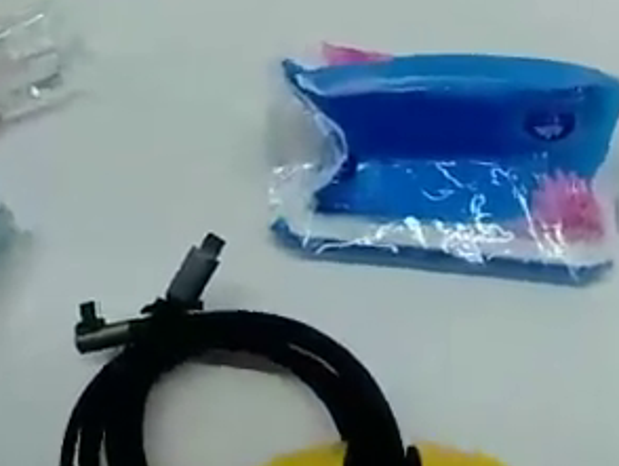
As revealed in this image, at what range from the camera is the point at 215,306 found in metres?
0.13

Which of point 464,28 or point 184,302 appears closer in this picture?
point 184,302

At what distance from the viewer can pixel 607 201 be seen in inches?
5.07

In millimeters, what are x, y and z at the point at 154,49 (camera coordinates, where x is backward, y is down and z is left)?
(-209, -95, 83)

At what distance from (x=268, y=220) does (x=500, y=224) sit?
0.239 feet

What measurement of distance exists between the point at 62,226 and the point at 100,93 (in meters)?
0.08

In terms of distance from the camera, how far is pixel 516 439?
10.0cm

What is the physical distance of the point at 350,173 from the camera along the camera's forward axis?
0.442 ft

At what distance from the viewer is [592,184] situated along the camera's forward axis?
12.4 centimetres

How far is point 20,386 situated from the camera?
0.12m

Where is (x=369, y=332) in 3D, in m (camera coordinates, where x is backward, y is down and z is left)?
(-0.122, 0.028, -0.017)

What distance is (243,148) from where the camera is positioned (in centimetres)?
16.3

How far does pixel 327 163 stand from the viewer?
147 millimetres

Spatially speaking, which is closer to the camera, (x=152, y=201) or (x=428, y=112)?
(x=428, y=112)

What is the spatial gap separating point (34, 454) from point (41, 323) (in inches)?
1.78

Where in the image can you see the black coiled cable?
[226,443]

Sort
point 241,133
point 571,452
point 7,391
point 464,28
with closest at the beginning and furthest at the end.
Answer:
point 571,452 < point 7,391 < point 241,133 < point 464,28

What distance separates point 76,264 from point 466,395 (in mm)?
136
